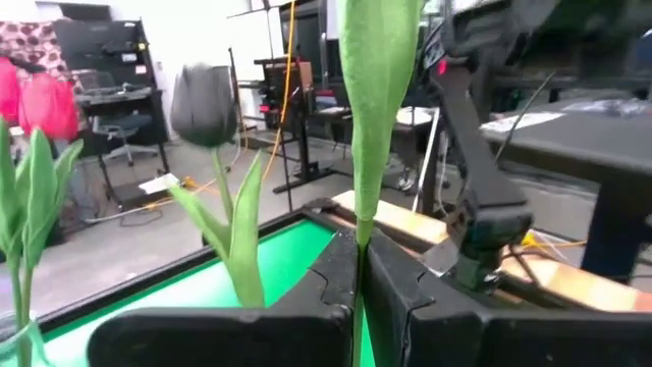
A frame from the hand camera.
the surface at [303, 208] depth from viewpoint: 72.6 cm
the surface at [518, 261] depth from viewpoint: 45.9 cm
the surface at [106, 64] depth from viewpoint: 250.4 cm
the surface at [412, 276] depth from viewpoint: 7.1 cm
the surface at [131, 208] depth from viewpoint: 287.6 cm
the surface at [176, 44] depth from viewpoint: 433.1 cm
